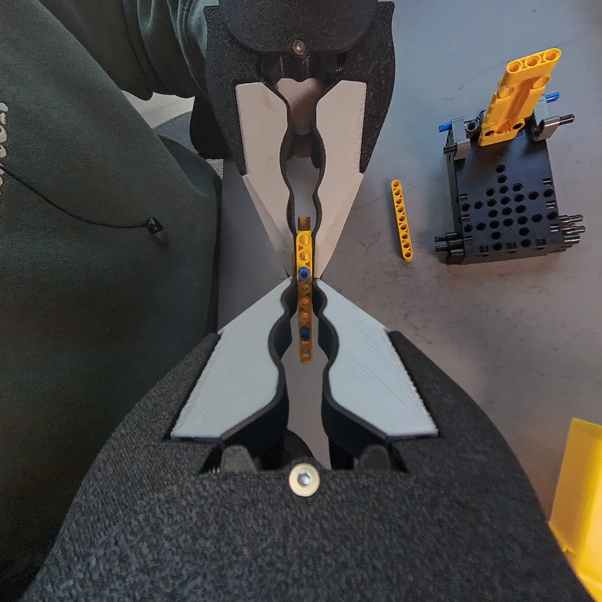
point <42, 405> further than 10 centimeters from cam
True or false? true
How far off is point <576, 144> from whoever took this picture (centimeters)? roughly 19.4 centimeters
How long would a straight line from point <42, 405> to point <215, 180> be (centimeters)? roughly 26.9 centimeters
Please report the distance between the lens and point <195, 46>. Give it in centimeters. roughly 23.8 centimeters
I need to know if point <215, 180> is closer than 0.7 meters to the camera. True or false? true
